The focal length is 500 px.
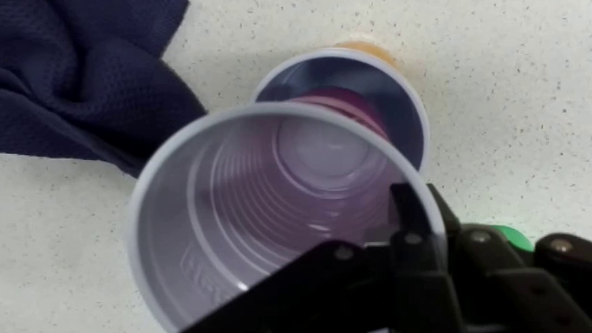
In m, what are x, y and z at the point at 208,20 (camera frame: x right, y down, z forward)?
(-0.063, -0.107, 0.368)

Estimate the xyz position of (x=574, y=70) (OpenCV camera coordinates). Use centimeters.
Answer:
(18.8, -6.5, 32.6)

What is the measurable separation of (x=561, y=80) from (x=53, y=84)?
0.349m

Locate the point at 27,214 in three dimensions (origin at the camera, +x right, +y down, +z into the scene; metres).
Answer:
(-0.249, 0.045, 0.479)

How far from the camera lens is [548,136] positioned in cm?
34.6

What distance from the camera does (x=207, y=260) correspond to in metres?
0.171

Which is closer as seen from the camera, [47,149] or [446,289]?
[446,289]

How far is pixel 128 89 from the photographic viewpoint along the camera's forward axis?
361 millimetres

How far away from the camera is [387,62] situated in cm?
34.6

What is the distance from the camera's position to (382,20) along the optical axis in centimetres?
34.1

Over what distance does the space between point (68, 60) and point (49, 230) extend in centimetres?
19.4

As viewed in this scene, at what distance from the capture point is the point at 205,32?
1.221 ft

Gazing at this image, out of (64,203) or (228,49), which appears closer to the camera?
(228,49)

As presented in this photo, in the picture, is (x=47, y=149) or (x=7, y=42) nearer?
(x=7, y=42)

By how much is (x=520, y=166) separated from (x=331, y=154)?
192 millimetres

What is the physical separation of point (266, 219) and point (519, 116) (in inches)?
9.02

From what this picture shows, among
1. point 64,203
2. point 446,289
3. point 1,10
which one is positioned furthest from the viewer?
point 64,203

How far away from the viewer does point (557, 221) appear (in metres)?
0.367

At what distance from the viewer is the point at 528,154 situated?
35.4 centimetres

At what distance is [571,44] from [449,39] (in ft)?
0.259

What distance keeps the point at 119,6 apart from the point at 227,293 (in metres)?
0.274

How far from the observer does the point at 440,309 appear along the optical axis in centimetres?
9.1

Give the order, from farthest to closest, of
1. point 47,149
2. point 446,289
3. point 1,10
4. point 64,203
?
point 64,203 → point 47,149 → point 1,10 → point 446,289
